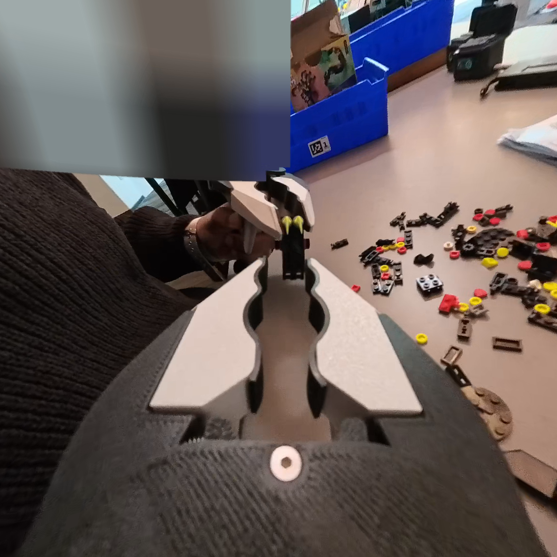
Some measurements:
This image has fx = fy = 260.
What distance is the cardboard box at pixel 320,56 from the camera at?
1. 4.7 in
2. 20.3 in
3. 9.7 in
2

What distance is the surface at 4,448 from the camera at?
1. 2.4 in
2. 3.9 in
2

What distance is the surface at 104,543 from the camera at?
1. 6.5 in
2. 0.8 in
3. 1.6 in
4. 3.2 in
3

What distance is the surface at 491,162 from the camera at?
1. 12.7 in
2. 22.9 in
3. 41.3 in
1

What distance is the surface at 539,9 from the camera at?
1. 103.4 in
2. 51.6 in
1

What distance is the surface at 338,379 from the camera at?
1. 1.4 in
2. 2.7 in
2

